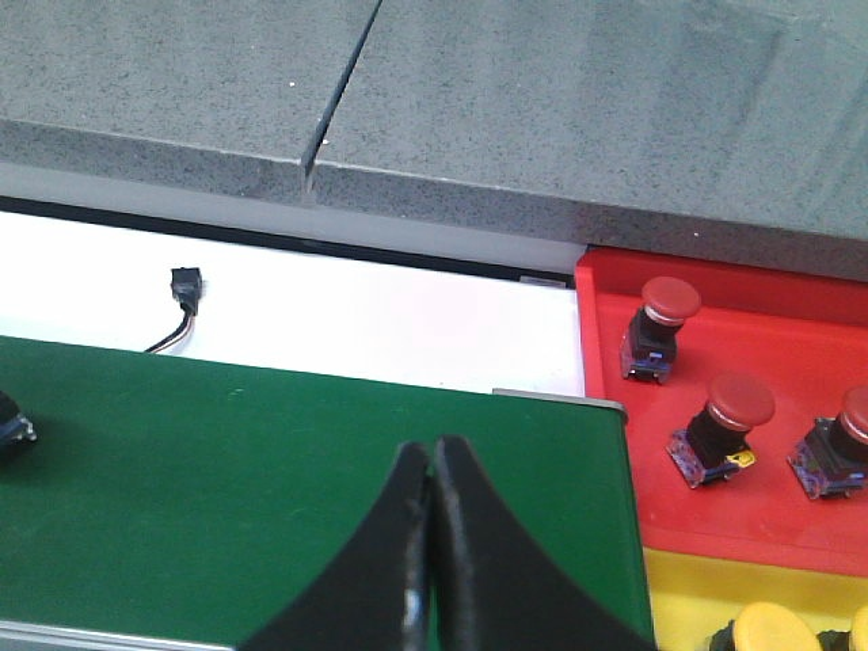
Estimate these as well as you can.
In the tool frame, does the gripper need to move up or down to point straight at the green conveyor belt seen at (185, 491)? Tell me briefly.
The gripper should go down.
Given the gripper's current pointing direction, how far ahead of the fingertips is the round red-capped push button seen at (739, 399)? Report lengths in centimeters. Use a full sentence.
The remaining forward travel before the fingers are even with the round red-capped push button seen at (739, 399) is 24.6 centimeters.
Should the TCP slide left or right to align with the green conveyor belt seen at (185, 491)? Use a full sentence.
Compared with the jaws, the green conveyor belt seen at (185, 491) is off to the left.
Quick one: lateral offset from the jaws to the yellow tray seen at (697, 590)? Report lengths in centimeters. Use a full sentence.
Measured left/right from the fingertips, the yellow tray seen at (697, 590) sits 14.6 centimeters right.
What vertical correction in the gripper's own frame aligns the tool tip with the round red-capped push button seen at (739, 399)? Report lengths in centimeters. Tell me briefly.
It's 11.2 centimeters down in the gripper's frame.
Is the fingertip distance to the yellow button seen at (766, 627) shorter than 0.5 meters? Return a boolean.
True
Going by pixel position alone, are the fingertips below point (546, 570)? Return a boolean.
False.
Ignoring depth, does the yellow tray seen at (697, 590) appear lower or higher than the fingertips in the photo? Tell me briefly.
In the photo, the yellow tray seen at (697, 590) appears lower than the fingertips.
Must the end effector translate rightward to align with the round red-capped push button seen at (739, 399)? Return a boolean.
True
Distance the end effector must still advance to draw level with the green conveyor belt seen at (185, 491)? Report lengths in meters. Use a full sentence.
The remaining forward travel before the fingers are even with the green conveyor belt seen at (185, 491) is 0.176 meters.
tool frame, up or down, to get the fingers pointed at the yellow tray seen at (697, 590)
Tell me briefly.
It's down in the gripper's frame.
